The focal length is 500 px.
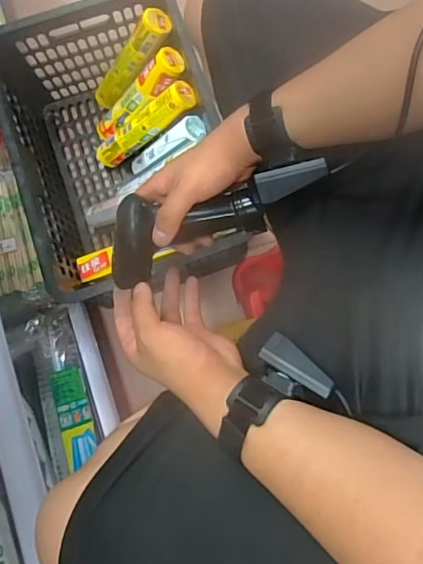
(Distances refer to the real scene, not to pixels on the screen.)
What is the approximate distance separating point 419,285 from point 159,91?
653 mm

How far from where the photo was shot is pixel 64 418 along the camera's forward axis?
32.16 inches

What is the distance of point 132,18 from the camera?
889mm

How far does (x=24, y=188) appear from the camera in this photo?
2.747ft

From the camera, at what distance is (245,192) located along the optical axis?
0.479 meters

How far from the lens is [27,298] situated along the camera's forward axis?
81.5cm

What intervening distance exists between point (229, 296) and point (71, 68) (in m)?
0.562

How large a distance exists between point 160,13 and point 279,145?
56.7cm

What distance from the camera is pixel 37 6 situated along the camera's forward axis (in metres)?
1.296

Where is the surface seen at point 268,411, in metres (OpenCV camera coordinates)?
(0.044, 0.099, 0.391)

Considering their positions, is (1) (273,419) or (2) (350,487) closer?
(2) (350,487)

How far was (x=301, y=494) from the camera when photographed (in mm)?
354

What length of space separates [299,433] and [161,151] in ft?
2.243

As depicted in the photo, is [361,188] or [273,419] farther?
[361,188]

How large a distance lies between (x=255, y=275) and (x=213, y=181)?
0.429 metres

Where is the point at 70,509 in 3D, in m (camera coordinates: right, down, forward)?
(-0.119, 0.192, 0.446)

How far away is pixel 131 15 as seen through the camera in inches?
34.72

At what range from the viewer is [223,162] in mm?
448

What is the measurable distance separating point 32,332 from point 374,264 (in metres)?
0.580

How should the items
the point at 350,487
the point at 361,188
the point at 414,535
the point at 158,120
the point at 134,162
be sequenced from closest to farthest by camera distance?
the point at 414,535, the point at 350,487, the point at 361,188, the point at 158,120, the point at 134,162

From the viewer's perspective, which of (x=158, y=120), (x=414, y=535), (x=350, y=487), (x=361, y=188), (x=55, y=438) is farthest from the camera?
(x=158, y=120)

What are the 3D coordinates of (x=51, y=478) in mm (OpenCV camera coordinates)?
(-242, 298, 798)

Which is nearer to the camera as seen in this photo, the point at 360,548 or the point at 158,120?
the point at 360,548
